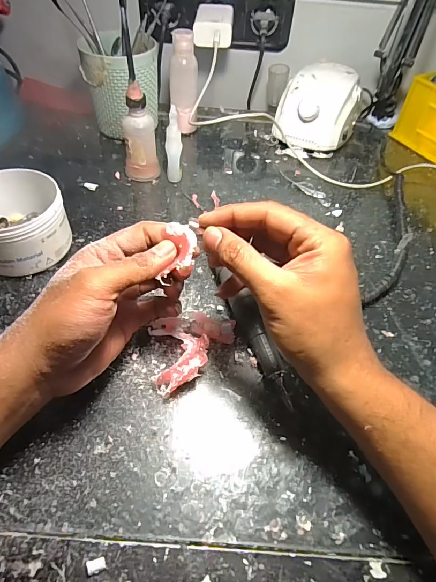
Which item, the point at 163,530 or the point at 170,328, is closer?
the point at 163,530

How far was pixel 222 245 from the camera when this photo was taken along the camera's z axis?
246mm

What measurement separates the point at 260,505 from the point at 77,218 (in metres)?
0.336

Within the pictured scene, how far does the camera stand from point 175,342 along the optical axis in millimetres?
323

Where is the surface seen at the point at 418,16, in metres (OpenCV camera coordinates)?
(0.259, -0.356, 0.484)

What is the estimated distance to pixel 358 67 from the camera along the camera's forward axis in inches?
22.22

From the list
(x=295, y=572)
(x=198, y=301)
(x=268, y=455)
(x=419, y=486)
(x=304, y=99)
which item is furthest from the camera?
(x=304, y=99)

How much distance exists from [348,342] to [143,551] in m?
0.180

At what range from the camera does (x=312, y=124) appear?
0.516 meters

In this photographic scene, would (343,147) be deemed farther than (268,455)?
Yes

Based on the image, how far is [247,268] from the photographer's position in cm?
23.3

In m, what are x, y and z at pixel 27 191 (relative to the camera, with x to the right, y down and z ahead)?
(-0.207, -0.109, 0.406)

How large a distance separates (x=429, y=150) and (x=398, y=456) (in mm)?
491

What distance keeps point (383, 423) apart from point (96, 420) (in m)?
0.197

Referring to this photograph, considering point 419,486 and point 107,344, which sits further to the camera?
point 107,344

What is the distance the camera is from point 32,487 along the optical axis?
0.810 feet

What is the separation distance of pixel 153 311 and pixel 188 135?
1.116ft

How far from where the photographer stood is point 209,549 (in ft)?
0.768

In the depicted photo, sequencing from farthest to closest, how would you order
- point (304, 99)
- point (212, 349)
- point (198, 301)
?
point (304, 99) > point (198, 301) > point (212, 349)

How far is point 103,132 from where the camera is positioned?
1.756 ft

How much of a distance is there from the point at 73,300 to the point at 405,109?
55.8cm

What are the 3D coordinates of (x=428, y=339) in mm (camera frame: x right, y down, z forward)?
(194, 45, 344)

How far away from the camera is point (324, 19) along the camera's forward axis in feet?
1.775
